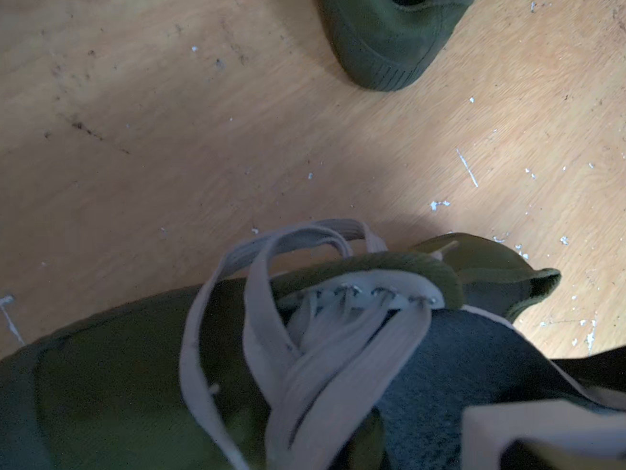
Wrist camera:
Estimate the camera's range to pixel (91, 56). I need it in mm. around 181 millimetres
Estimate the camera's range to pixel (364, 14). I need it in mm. around 170 millimetres
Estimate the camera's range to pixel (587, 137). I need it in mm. around 276 millimetres
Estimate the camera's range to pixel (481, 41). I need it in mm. around 250 millimetres
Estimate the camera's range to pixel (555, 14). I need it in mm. around 275 millimetres
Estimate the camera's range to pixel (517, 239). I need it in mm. around 246 millimetres
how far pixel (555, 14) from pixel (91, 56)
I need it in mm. around 358 millimetres
